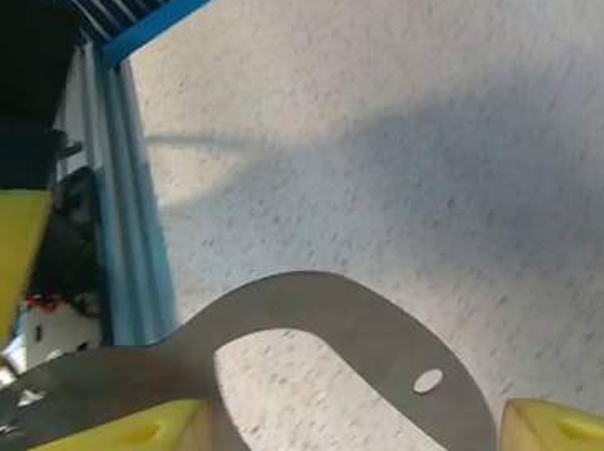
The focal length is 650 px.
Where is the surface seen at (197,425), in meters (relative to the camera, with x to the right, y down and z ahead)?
(-0.014, 0.027, 0.090)

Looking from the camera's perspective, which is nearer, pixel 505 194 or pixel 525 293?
pixel 525 293

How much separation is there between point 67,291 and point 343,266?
22.1 centimetres

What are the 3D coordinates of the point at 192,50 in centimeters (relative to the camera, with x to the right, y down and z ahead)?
(-10.3, -16.8, 61.8)

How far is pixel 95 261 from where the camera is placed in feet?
1.633

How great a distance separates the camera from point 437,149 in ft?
1.342

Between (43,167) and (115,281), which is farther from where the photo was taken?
(115,281)

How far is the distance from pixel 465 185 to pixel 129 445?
0.330 metres

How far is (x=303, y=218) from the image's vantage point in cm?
43.4

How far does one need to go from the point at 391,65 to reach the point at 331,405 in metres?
0.252

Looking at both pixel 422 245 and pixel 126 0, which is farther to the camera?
pixel 126 0

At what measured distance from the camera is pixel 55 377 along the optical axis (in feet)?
0.373

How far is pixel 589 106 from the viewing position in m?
0.370

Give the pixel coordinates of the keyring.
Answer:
(311, 304)

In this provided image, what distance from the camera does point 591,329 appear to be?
305 millimetres

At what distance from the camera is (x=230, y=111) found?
0.537 metres

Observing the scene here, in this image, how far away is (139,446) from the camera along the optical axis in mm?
79

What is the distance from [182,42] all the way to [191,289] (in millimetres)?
295
